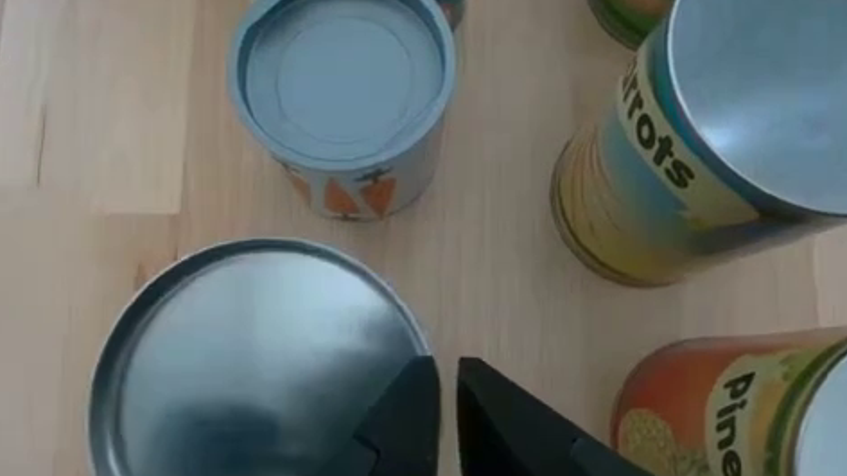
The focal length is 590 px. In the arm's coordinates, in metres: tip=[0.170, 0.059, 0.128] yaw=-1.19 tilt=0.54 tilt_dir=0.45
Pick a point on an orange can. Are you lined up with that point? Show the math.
Orange can: pixel (813, 419)
Where the gripper would land: (433, 387)
Gap right in the picture ≈ 0.071 m
Gap up in the picture ≈ -0.007 m
Picture right, in the arm's axes = (cos(yaw), sin(yaw)) = (cos(-1.19), sin(-1.19)) = (0.372, -0.928)
Picture up, in the arm's axes = (-sin(yaw), cos(yaw)) = (0.928, 0.372)
Move = gap right × picture right + gap up × picture up = 0.071 × (0.372, -0.928) + (-0.007) × (0.928, 0.372) = (0.020, -0.068) m
Goal = tip + move = (0.170, 0.059) + (0.020, -0.068) = (0.190, -0.009) m
Length of the move = √(0.020² + (-0.068)²) = 0.071 m
Lined up (within 0.02 m)? 0.071 ≥ 0.02, so no
